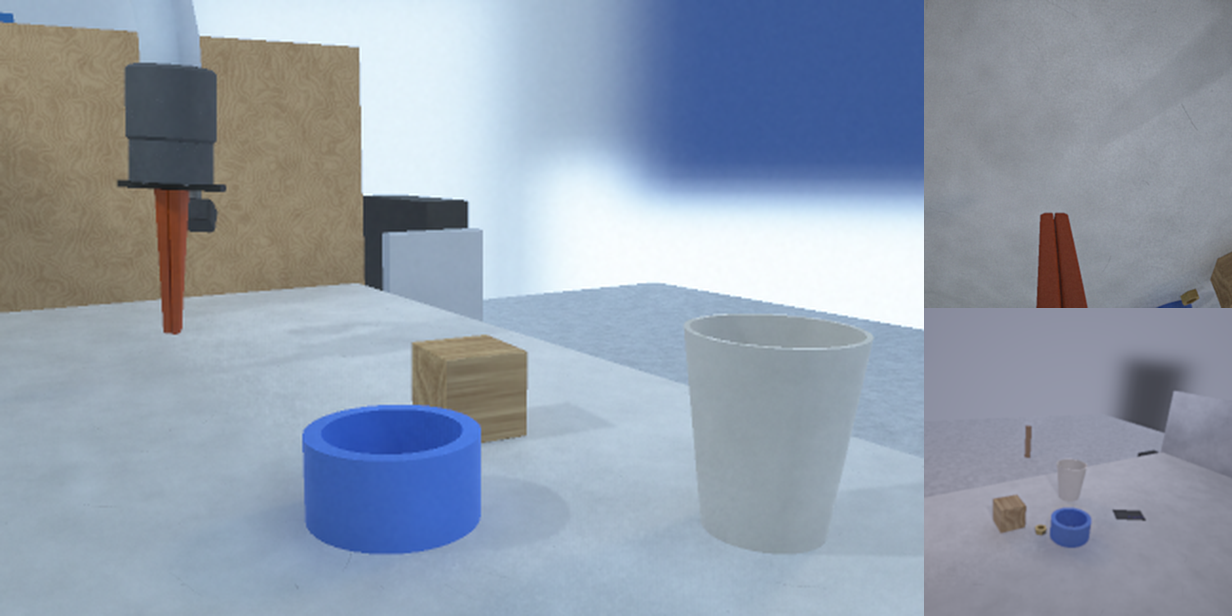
Would you say the nut at (1188, 296) lies more than 100 mm from where the camera is?
Options: Yes | No
Yes
Would you say pixel (1109, 124) lies more than 200 mm from where the camera is?
Options: No | Yes
No
Would you say pixel (1213, 114) lies more than 98 mm from where the camera is?
Options: No | Yes
Yes
